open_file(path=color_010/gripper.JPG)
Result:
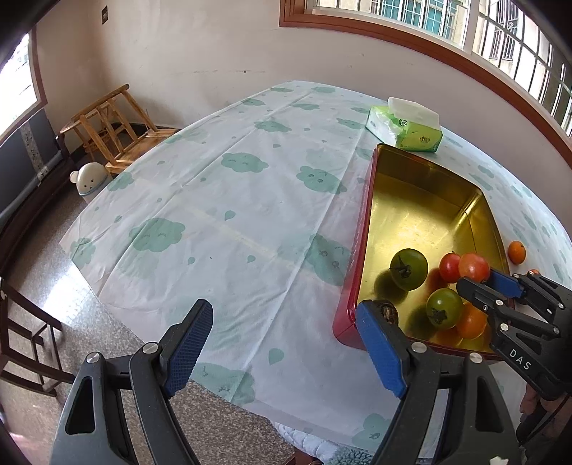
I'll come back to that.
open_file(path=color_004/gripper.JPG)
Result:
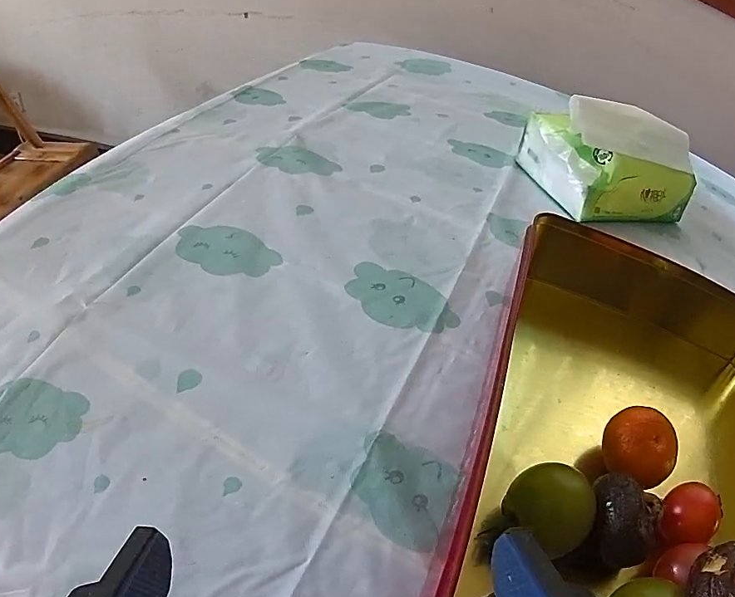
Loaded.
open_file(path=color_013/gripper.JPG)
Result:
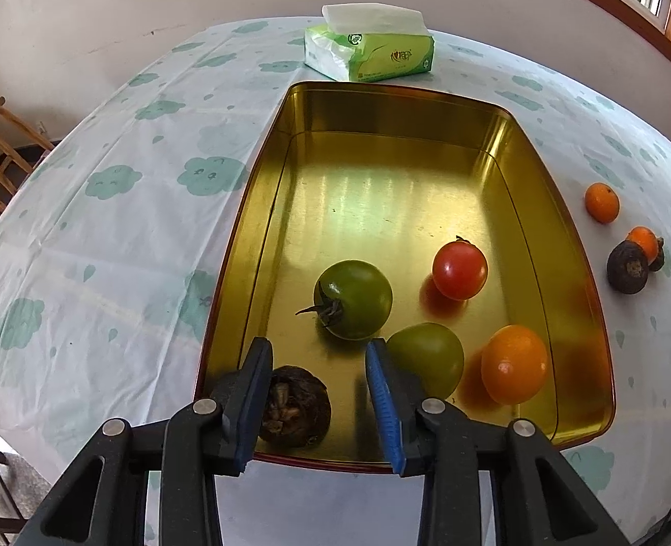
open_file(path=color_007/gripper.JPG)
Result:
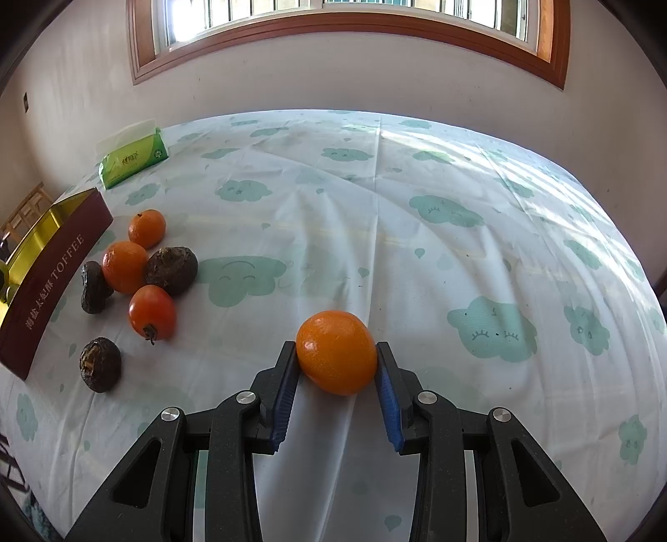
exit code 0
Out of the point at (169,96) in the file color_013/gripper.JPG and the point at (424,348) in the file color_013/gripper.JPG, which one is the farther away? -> the point at (169,96) in the file color_013/gripper.JPG
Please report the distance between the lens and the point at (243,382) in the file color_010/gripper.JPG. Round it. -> 5 inches
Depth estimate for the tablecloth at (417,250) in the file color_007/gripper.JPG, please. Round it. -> 7 inches
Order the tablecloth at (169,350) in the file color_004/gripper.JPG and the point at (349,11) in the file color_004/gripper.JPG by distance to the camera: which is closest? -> the tablecloth at (169,350) in the file color_004/gripper.JPG
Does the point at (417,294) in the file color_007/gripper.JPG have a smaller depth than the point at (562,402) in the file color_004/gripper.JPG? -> yep
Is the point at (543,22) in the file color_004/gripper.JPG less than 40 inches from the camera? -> yep
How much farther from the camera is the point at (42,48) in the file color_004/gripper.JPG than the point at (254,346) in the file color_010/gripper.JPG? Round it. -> 45 inches
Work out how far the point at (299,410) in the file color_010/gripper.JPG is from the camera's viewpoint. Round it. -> 5 inches
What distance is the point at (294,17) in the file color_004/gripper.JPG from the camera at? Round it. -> 37 inches
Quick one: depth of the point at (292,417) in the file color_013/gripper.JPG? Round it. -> 5 inches
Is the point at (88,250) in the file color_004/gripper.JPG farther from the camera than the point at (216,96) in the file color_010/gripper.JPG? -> nope
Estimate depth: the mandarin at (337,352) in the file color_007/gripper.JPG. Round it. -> 4 inches
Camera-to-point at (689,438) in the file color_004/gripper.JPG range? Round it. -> 9 inches
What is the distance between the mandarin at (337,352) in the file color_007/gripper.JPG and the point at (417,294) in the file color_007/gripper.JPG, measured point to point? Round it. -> 3 inches
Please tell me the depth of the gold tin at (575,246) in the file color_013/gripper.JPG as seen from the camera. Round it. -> 5 inches
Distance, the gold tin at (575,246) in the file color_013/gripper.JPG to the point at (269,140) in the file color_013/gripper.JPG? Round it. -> 7 inches
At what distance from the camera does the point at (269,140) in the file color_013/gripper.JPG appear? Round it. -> 7 inches
